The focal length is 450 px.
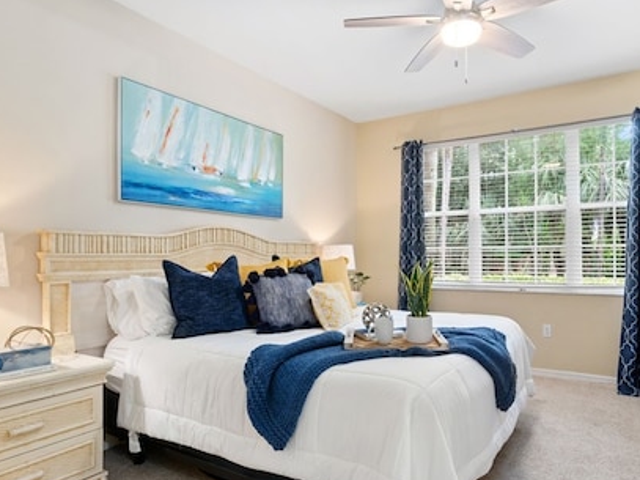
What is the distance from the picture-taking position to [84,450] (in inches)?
86.7

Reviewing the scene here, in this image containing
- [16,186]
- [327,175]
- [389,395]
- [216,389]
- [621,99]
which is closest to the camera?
[389,395]

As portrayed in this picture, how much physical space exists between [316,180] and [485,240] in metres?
1.84

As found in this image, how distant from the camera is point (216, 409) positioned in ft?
6.81

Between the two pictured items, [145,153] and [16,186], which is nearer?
[16,186]

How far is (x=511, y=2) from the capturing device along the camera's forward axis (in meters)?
2.26

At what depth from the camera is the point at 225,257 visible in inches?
140

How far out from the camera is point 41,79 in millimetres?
2622

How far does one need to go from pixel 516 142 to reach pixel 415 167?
1.04 metres

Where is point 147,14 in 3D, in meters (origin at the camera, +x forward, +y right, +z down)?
(3.12, -1.11, -1.46)

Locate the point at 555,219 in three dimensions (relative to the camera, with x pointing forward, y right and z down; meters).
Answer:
(4.14, 2.25, -0.19)

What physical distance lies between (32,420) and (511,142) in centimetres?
430

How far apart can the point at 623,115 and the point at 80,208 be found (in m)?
4.26

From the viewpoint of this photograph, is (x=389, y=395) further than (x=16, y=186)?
No

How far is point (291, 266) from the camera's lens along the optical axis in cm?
341

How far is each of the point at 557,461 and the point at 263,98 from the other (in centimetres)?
349

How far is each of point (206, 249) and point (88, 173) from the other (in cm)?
92

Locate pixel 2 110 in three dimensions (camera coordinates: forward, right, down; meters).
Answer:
(2.47, -1.60, -0.65)

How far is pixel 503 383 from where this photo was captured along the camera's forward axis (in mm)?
2044

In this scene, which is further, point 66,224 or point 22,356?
point 66,224

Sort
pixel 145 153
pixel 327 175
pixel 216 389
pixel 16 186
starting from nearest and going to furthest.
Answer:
pixel 216 389, pixel 16 186, pixel 145 153, pixel 327 175

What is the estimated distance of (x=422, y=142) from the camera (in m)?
4.86

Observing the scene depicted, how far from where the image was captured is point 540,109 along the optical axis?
4.21 m
